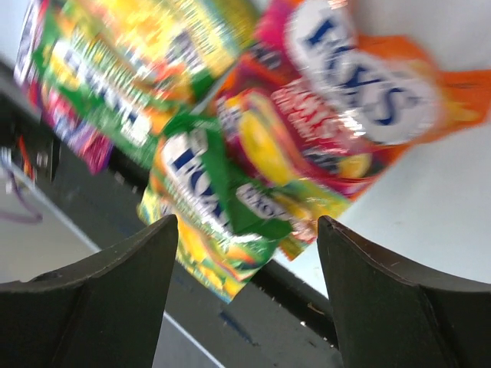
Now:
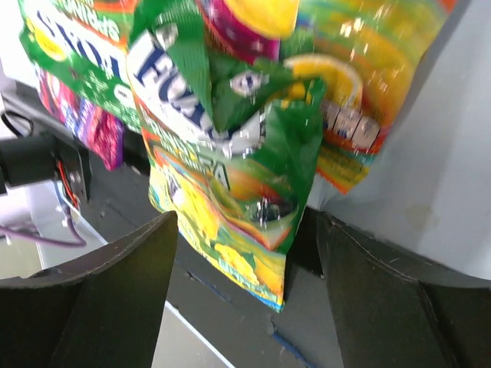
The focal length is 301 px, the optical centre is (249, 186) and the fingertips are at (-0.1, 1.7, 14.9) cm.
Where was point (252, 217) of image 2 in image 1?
[234, 267]
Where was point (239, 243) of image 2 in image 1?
[218, 271]
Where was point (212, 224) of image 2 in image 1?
[200, 254]
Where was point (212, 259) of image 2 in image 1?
[189, 268]
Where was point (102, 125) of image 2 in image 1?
[97, 141]
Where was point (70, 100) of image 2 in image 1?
[70, 113]
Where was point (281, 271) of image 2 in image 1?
[240, 288]
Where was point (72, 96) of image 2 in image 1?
[73, 112]
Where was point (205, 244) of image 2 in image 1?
[187, 260]
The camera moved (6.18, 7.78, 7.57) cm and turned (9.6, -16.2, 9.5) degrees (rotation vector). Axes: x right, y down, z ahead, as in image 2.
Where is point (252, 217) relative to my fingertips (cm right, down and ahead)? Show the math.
Same point in image 1: (234, 267)
Lens distortion: small
Corrected for the turn = (234, 267) rotated by (-9.6, 16.2, -9.5) degrees = (342, 322)
Shift in y = 322 - 217 = 105 px
Pixels from centre = 322 - 186 = 136 px
Depth = (focal length * move down - pixels from centre * move ahead) / shift = (301 * 7.78 - 136 * 7.57) / 105 = (2341.78 - 1029.52) / 105 = 1312.26 / 105 = 12.5 cm
Right of the camera = (x - centre x) * depth / focal length = (252 - 249) * 12.5 / 301 = 0.1 cm
Down from the camera = (y - centre y) * depth / focal length = (217 - 186) * 12.5 / 301 = 1.3 cm
Offset = (right, down, depth) - fingertips = (0.1, 1.3, 12.5) - (-0.1, 1.7, 14.9) = (0.2, -0.4, -2.4) cm
Would closing now pinch that exact spot? no
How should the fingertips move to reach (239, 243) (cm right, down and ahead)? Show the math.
Same point in image 1: (218, 271)
Lens distortion: small
Corrected for the turn = (218, 271) rotated by (-9.6, 16.2, -9.5) degrees = (325, 328)
Shift in x = 325 - 239 = 86 px
Pixels from centre = 325 - 249 = 76 px
Depth = (focal length * move right - pixels from centre * move ahead) / shift = (301 * 6.18 - 76 * 7.57) / 86 = (1860.18 - 575.32) / 86 = 1284.86 / 86 = 14.9 cm
Right of the camera = (x - centre x) * depth / focal length = (239 - 249) * 14.9 / 301 = -0.5 cm
Down from the camera = (y - centre y) * depth / focal length = (243 - 186) * 14.9 / 301 = 2.8 cm
Offset = (right, down, depth) - fingertips = (-0.5, 2.8, 14.9) - (-0.1, 1.7, 14.9) = (-0.4, 1.1, 0.0) cm
Would closing now pinch that exact spot? yes
